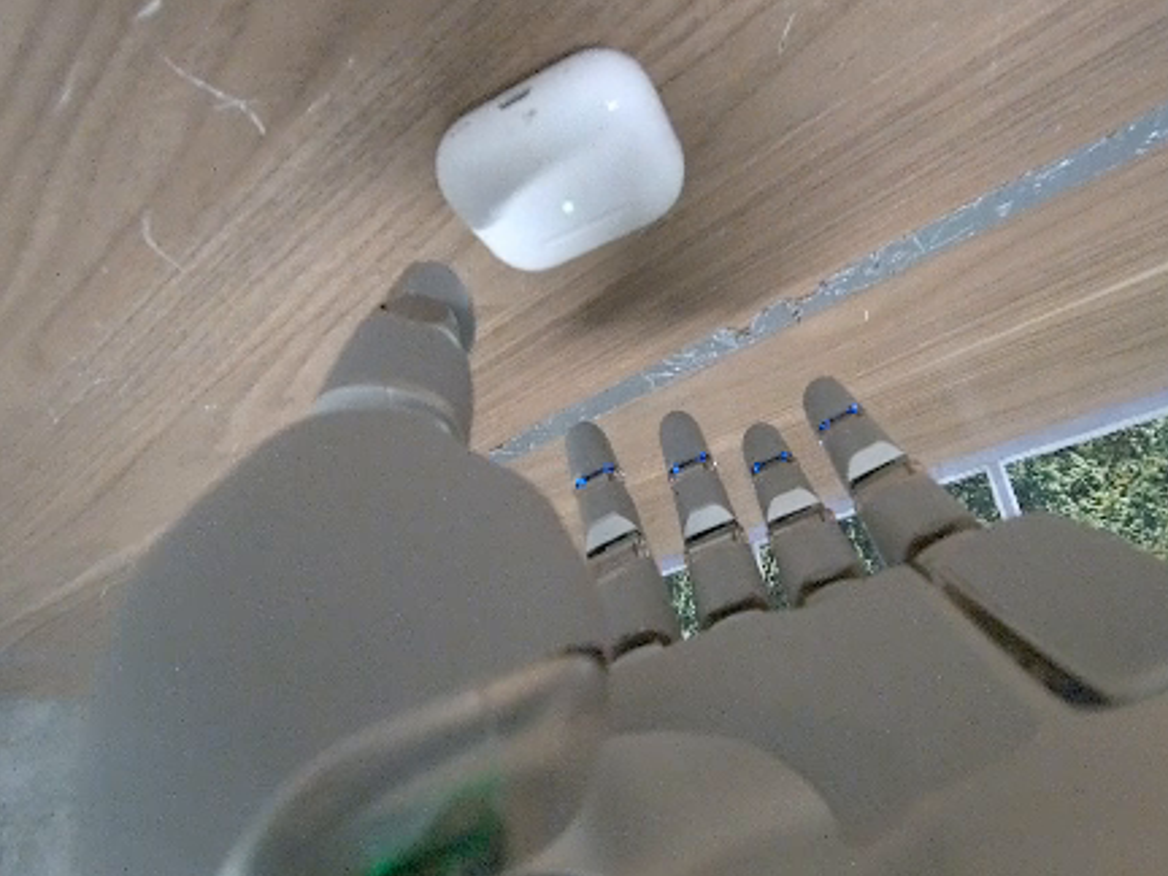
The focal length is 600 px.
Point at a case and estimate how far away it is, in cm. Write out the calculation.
Pixel: (561, 155)
Opposite edges: (459, 215), (667, 111)
Span in pixels = √((667 − 459)² + (215 − 111)²) = 233 px
Actual span ≈ 5.6 cm
Distance from the camera = focal length × actual span / span in pixels = 600 × 5.6 / 233 = 14.4 cm
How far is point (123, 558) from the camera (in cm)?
34.2
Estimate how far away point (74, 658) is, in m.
0.489
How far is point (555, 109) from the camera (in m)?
0.140
